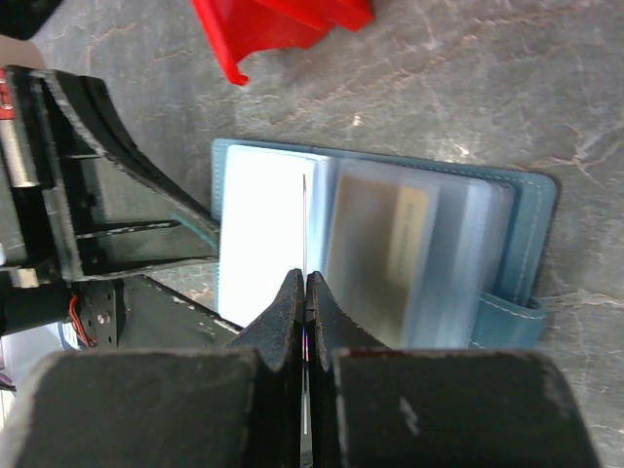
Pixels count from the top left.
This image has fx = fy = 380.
(1) Pixel [312, 254] is further than pixel [438, 83] by how much? I need it in cm. No need to be exact. Number only.
Solution: 3
(2) Pixel [130, 215] is further than pixel [526, 254] by how much? I need it in cm. No need to be exact. Number only.
Solution: 7
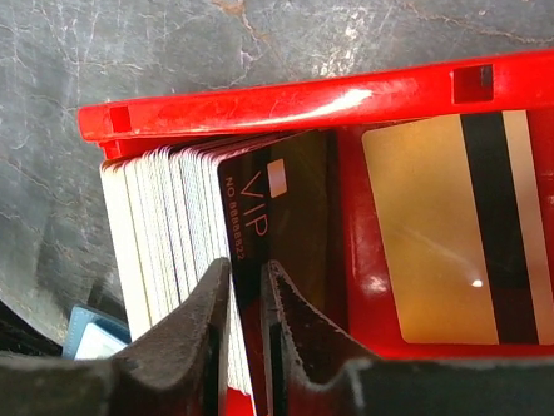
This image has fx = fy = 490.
(3) Pixel [263, 140] is further than pixel [334, 99] by how much? I need it in cm. No need to be exact. Number only.
Solution: 4
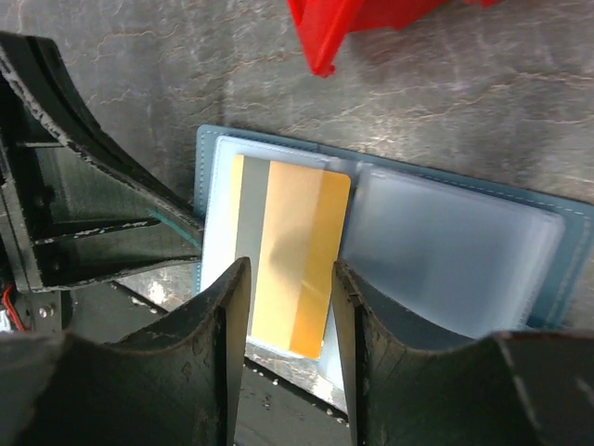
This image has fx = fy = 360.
(4) Pixel [194, 127] is further than pixel [547, 284] by how much? I need it in cm. No need to be exact. Number only.
Solution: 7
